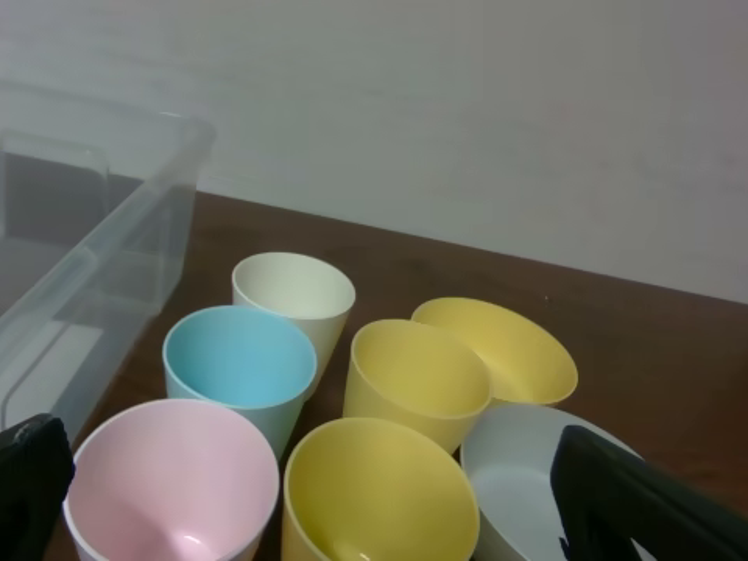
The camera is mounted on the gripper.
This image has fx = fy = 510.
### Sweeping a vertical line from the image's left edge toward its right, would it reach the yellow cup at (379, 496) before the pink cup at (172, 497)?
no

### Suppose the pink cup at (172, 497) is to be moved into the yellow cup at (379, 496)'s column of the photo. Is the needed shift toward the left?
no

